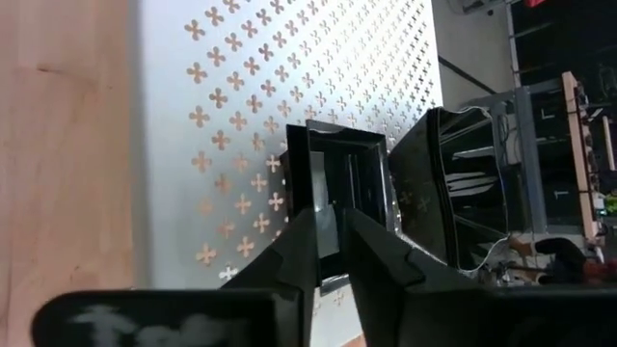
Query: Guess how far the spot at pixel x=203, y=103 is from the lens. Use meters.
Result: Roughly 0.11 meters
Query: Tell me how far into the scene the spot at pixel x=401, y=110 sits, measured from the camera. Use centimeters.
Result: Roughly 21 centimeters
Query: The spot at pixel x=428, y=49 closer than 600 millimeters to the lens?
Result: Yes
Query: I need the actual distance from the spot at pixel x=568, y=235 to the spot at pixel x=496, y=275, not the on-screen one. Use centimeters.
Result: Roughly 63 centimeters
